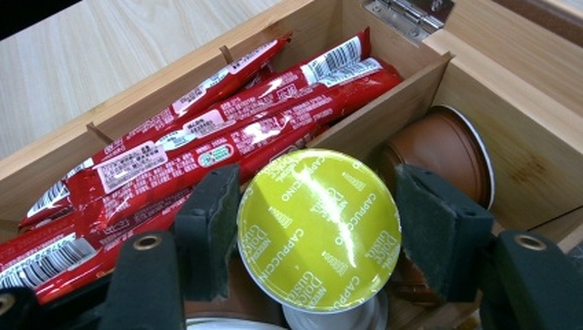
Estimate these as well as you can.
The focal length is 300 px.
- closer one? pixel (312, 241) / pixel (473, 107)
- pixel (312, 241)
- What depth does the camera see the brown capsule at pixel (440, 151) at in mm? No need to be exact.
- approx. 120 millimetres
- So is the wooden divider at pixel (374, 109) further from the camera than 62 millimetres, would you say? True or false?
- true
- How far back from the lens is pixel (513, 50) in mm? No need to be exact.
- approx. 108 millimetres
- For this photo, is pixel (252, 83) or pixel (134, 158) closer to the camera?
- pixel (134, 158)
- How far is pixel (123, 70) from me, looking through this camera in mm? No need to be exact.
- approx. 260 millimetres
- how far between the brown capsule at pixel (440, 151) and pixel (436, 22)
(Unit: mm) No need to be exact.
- approx. 56 millimetres
